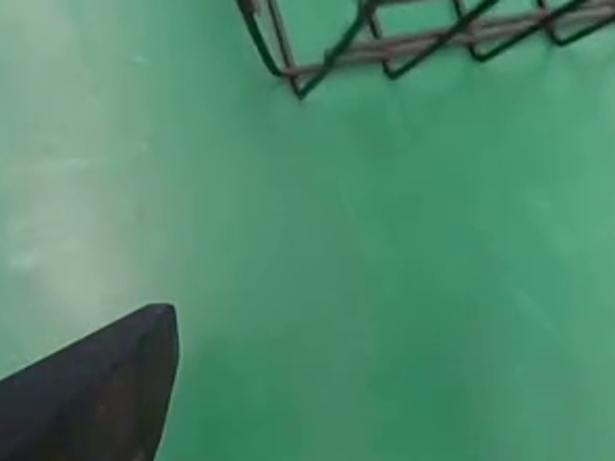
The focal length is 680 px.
[INFO] measured depth of the spot at (456, 341) (centimetres): 16.8
[INFO] lens-to-spot at (343, 449) distance (centimetres): 15.9
[INFO] the spot at (260, 165) camera distance (centimetres): 17.0
[INFO] depth of the spot at (212, 389) (centimetres): 15.8
[INFO] depth at the spot at (44, 61) (centimetres): 16.9
